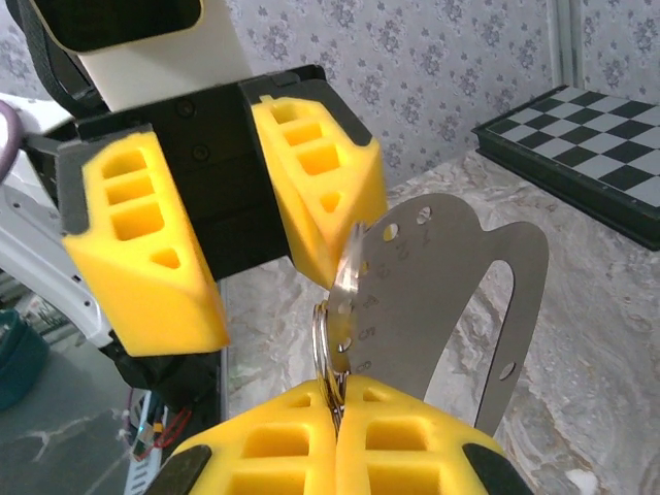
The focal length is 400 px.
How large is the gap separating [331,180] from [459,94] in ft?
2.39

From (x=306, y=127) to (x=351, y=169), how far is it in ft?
0.08

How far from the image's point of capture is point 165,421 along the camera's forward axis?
19.18 inches

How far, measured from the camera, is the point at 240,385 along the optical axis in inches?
19.76

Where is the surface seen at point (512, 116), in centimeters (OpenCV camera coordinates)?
(30.7, -22.4, 68.0)

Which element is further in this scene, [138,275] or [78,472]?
[78,472]

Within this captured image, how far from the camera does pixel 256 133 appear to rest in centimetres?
13.2

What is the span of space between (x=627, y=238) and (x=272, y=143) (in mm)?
483

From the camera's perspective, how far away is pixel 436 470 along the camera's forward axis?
0.192 ft

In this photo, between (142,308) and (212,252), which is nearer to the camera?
(142,308)

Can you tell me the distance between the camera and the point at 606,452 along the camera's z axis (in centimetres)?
30.3

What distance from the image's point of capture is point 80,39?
11.4 centimetres

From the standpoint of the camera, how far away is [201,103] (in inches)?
5.17

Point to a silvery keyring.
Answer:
[326,352]

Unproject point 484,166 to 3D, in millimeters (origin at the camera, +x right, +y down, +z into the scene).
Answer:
(254, -136, 669)

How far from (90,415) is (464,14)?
85.0 cm

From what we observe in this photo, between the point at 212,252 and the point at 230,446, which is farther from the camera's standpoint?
the point at 212,252

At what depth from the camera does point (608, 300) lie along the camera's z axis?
0.40m
